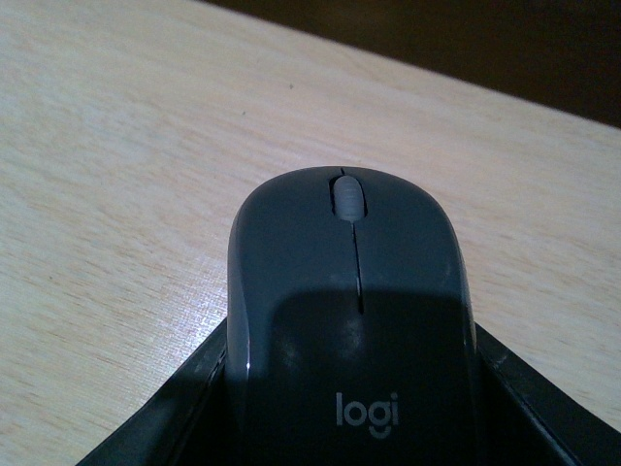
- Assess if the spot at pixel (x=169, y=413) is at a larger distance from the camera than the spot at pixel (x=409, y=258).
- No
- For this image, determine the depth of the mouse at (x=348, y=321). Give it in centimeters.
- I'd estimate 7.6 centimetres.
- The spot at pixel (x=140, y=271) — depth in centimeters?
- Somewhere near 11.4 centimetres.
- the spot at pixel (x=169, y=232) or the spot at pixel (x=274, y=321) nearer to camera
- The spot at pixel (x=274, y=321) is nearer the lens.
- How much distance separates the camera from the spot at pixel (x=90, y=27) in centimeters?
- The camera is 15.1 centimetres from the spot at pixel (x=90, y=27).
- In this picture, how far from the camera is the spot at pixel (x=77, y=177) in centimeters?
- 12.5 centimetres, roughly.
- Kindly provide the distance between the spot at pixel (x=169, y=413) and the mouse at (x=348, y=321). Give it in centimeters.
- roughly 3.6 centimetres
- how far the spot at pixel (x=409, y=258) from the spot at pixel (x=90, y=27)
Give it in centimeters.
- Around 15.5 centimetres, point to point.
